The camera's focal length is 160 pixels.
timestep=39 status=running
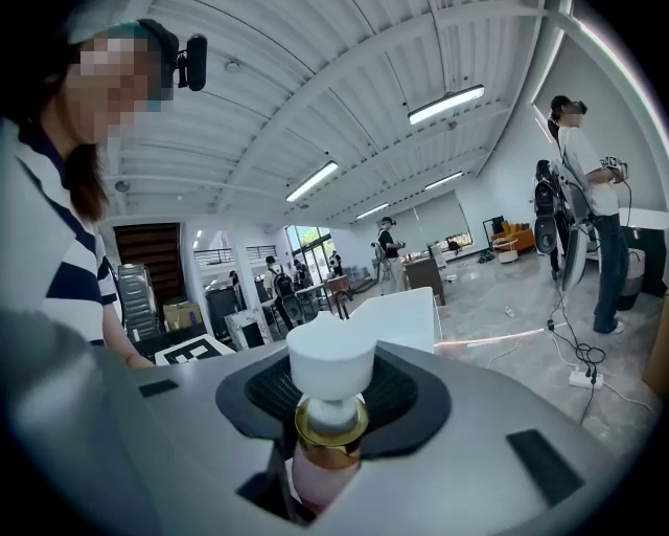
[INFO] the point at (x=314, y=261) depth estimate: 4.80 m
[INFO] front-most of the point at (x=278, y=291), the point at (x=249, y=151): the point at (x=249, y=151)
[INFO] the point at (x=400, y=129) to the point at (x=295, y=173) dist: 1.91 m
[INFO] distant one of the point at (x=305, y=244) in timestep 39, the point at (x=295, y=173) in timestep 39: the point at (x=305, y=244) in timestep 39
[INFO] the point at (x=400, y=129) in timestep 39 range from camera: 1.96 m
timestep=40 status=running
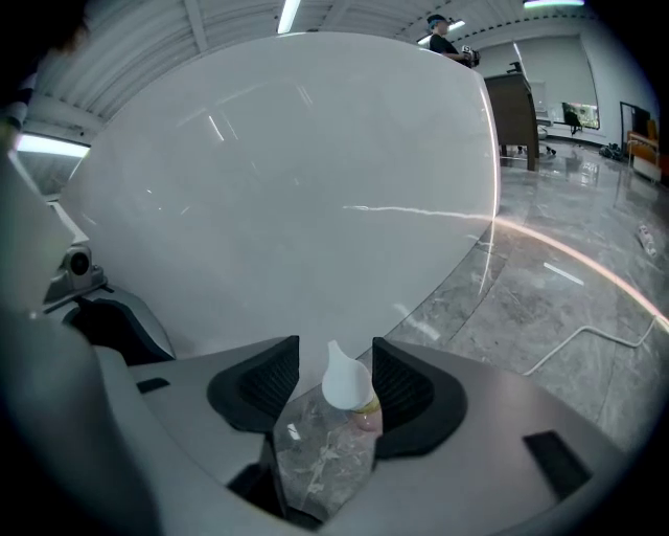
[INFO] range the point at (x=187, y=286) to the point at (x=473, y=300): 0.57 m
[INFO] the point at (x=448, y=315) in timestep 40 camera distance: 0.32 m
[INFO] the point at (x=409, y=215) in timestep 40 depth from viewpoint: 0.26 m
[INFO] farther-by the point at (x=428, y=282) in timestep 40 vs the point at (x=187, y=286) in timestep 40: 0.19 m
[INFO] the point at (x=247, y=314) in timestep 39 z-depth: 2.15 m
